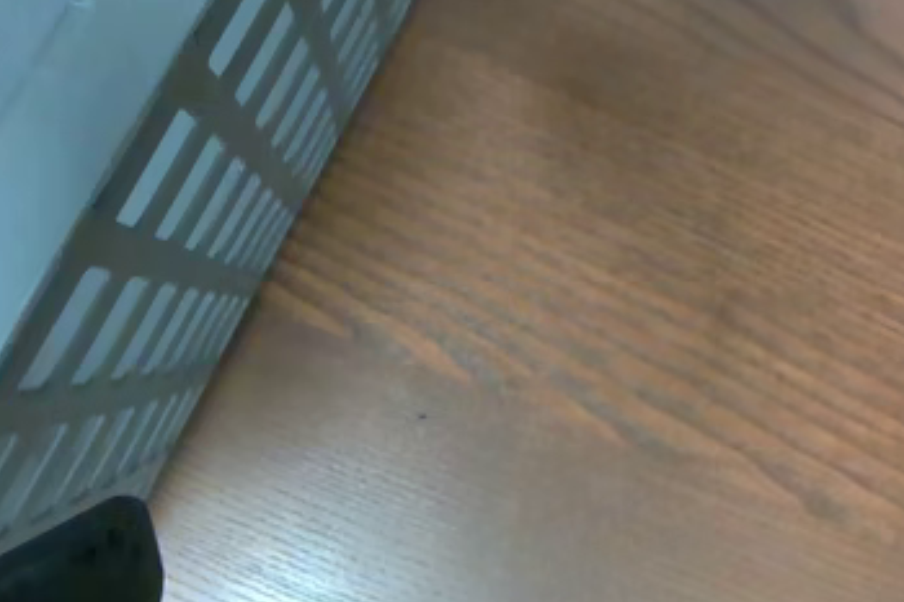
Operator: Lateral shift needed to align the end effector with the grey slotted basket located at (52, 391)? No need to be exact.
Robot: 103 millimeters to the left
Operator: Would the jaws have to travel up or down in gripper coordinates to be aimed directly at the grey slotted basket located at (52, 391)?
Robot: down
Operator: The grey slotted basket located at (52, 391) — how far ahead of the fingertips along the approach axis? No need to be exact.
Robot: 71 millimeters
